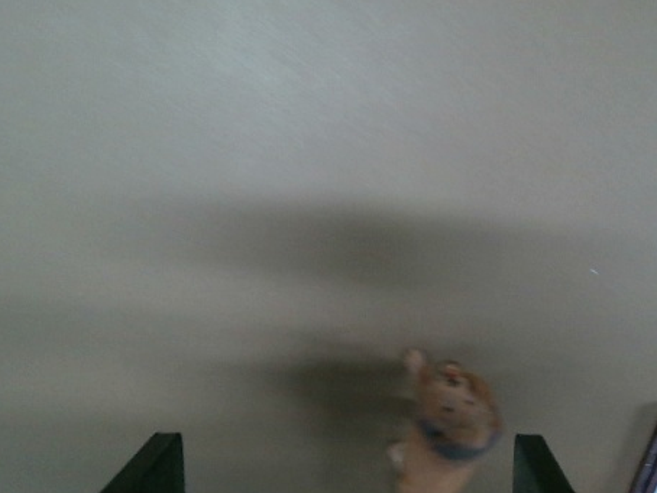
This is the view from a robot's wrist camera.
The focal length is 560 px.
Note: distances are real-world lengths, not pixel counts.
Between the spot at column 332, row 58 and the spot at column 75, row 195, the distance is 0.130 meters.
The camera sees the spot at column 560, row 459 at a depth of 0.282 meters.
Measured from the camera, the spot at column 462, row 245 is 0.262 meters away.
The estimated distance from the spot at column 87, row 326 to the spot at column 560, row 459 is 0.243 meters.
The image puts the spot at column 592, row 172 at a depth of 0.254 meters.
